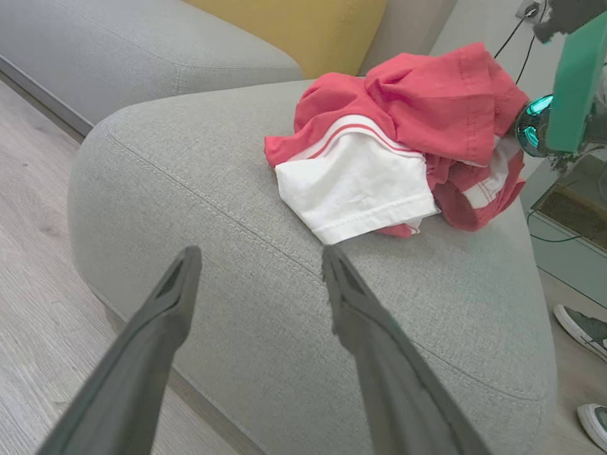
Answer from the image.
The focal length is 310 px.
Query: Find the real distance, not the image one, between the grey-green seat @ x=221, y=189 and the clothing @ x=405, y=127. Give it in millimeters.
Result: Approximately 170 mm.
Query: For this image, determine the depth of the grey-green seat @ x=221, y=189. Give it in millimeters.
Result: Approximately 282 mm.
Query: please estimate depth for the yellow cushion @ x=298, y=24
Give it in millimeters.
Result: Approximately 942 mm.
